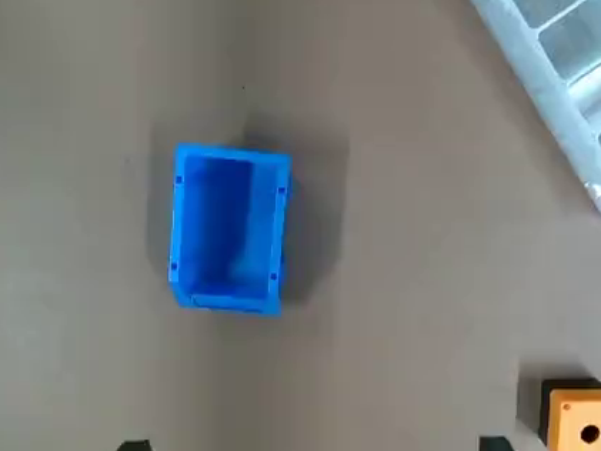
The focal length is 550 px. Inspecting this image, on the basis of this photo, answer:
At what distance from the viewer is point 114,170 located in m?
0.651

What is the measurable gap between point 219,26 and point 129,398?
449 millimetres

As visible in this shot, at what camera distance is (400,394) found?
2.136 feet

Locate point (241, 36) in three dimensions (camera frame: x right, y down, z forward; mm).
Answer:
(-62, -206, 618)

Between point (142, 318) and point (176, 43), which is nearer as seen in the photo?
point (176, 43)

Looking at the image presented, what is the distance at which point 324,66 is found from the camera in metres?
0.612

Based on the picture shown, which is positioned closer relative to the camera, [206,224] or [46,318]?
[206,224]

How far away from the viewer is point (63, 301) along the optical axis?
67.6 centimetres

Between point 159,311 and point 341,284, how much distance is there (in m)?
0.218

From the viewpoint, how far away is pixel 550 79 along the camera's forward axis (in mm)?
508

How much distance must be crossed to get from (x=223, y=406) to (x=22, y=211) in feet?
1.070

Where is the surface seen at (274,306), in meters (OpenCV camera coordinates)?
(-0.027, 0.087, 0.598)

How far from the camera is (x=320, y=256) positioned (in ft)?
2.097

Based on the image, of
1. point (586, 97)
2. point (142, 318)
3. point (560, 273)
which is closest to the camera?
point (586, 97)

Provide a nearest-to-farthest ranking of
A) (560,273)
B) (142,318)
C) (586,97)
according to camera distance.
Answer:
(586,97) < (560,273) < (142,318)

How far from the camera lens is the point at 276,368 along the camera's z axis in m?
0.661

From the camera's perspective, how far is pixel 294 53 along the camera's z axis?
24.17 inches

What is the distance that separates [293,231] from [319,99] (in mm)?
151

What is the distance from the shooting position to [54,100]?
0.648 metres

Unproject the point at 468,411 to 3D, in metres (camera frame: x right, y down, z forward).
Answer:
(0.204, 0.226, 0.645)

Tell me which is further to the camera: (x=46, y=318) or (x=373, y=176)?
(x=46, y=318)

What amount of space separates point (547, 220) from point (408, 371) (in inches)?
9.43

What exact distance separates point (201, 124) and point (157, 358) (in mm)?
282
